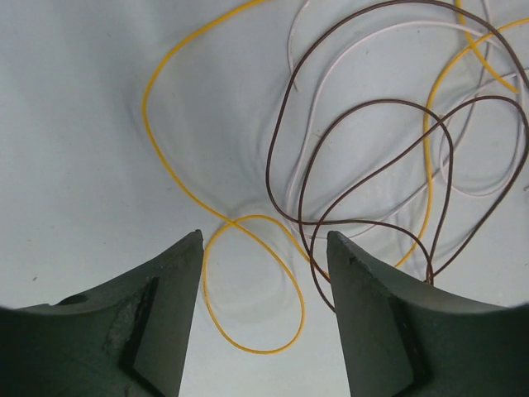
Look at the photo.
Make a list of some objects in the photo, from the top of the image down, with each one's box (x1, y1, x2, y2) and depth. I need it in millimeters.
1. yellow cable: [455, 0, 518, 93]; 169 mm
2. yellow cable: [423, 18, 529, 169]; 173 mm

